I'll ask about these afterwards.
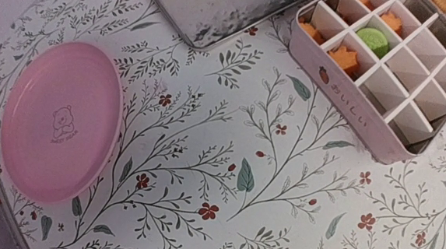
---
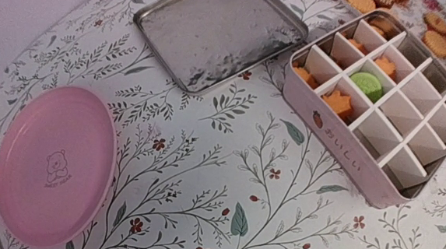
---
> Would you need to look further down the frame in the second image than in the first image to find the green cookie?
yes
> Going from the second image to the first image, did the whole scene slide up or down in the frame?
up
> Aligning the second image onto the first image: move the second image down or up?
up
